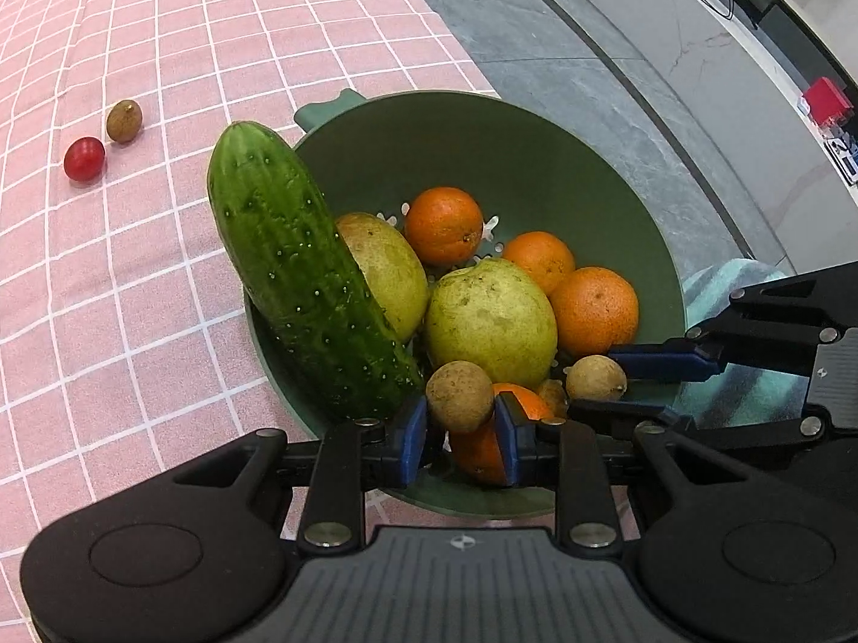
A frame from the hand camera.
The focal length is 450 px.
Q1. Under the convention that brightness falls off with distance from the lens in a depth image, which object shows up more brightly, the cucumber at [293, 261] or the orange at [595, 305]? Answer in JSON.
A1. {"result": "the cucumber"}

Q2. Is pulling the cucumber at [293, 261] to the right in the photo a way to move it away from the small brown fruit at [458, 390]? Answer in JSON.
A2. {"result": "no"}

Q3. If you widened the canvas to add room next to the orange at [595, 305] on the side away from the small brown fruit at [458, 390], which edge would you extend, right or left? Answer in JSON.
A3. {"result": "right"}

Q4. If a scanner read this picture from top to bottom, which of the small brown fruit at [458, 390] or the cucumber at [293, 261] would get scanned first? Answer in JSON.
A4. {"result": "the cucumber"}

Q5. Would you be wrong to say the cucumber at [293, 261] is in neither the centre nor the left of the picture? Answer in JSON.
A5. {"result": "yes"}

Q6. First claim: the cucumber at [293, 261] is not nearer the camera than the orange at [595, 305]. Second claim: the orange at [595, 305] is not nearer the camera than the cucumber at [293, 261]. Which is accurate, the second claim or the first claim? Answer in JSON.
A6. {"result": "the second claim"}

